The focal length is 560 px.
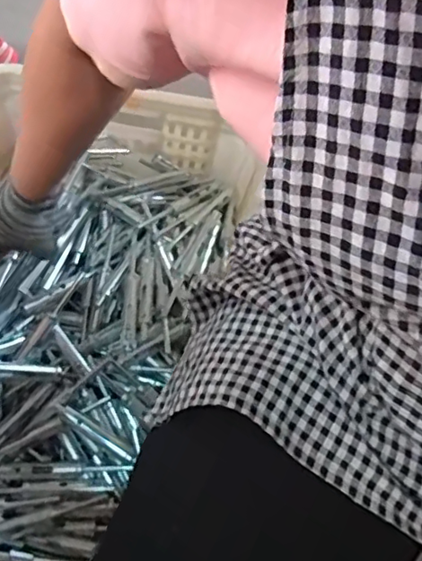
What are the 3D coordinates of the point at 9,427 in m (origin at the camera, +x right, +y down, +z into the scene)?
(-0.222, 0.159, 0.627)

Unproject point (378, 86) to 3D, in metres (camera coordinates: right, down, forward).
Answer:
(0.059, -0.068, 0.195)

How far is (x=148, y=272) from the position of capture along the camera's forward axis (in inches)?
27.49

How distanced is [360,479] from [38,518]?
0.36 metres

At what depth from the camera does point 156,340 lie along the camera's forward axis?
0.68m

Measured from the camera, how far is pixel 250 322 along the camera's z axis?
42.7cm

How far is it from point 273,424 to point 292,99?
8.62 inches

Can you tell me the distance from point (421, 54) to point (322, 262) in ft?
0.32

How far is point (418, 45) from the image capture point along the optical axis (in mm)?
185

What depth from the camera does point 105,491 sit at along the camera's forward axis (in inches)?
24.46

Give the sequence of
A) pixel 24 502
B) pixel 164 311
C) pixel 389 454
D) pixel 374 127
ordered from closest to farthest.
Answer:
pixel 374 127 → pixel 389 454 → pixel 24 502 → pixel 164 311

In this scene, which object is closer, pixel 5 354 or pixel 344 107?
pixel 344 107

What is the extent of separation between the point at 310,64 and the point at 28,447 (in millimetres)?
557

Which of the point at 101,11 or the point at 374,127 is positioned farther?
the point at 101,11

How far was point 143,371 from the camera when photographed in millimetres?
679

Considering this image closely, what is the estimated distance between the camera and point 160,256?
2.319 ft

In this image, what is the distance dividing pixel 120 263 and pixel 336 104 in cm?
55.0

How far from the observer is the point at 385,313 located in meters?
0.28

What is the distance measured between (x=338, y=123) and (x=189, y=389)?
0.24 m

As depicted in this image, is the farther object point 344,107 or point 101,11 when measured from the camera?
point 101,11

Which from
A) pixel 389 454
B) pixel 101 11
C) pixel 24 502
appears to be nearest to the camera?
pixel 101 11

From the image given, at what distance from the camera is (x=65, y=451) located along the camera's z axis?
2.174 ft

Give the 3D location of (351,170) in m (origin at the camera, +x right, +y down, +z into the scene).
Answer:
(0.053, -0.042, 0.216)
